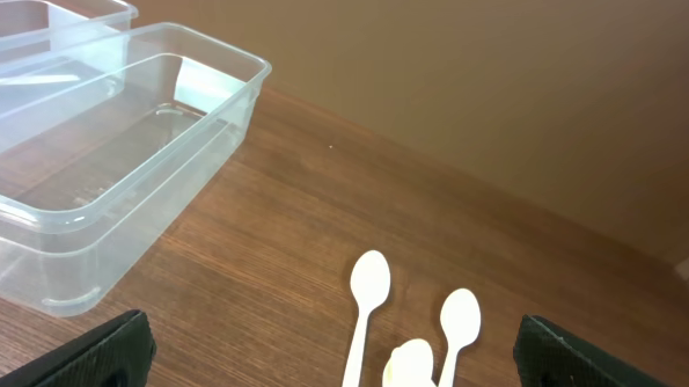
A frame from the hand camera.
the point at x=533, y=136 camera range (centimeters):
58.5
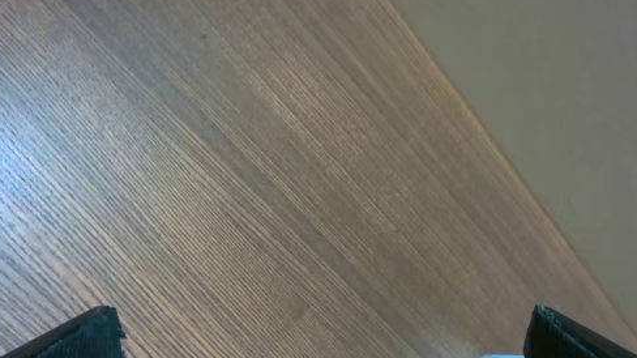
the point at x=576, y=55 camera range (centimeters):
36.5
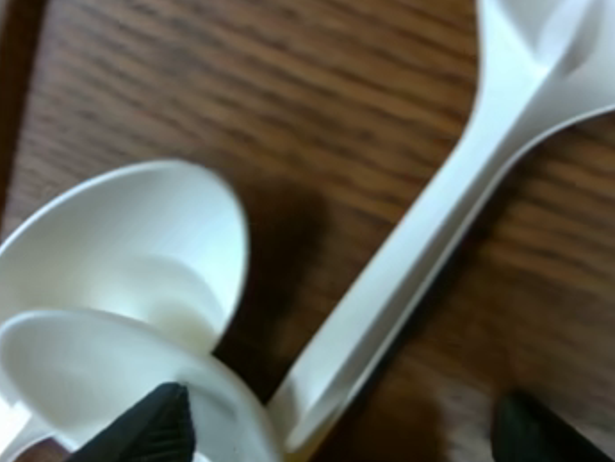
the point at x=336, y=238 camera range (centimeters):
9.6
